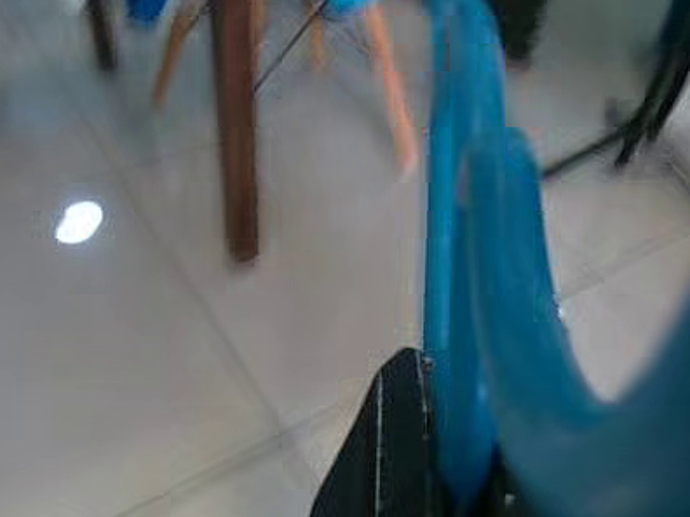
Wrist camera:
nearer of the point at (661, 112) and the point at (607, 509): the point at (607, 509)
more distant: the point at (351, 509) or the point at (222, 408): the point at (222, 408)
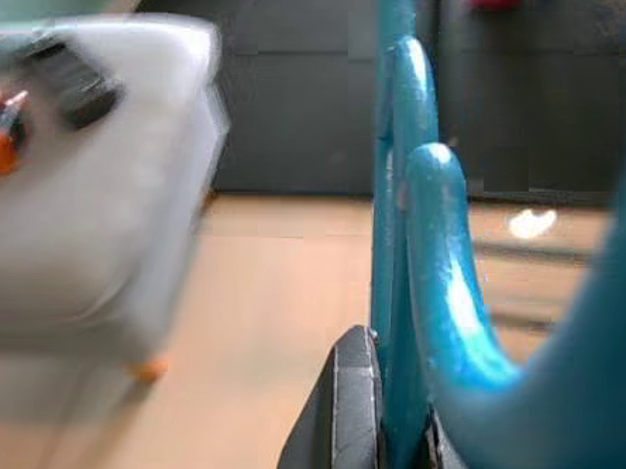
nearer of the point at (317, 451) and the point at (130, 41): the point at (317, 451)
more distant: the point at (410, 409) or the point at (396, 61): the point at (396, 61)
